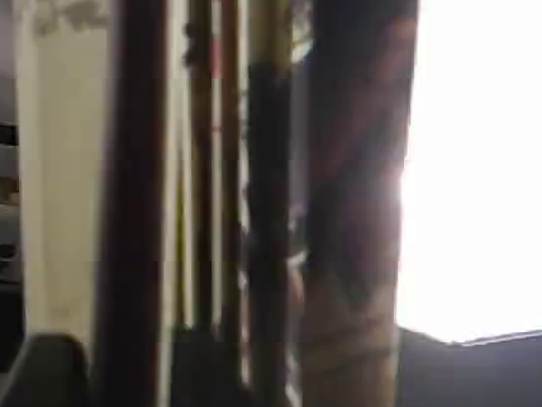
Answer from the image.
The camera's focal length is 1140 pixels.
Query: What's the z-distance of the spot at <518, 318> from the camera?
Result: I'd say 300.8 centimetres.
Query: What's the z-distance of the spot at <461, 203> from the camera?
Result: I'd say 301.6 centimetres.
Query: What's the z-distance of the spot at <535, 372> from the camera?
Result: I'd say 425.3 centimetres.
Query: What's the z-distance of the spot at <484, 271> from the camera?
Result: I'd say 301.6 centimetres.
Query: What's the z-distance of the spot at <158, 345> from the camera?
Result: I'd say 10.4 centimetres.
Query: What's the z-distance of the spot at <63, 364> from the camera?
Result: I'd say 10.7 centimetres.
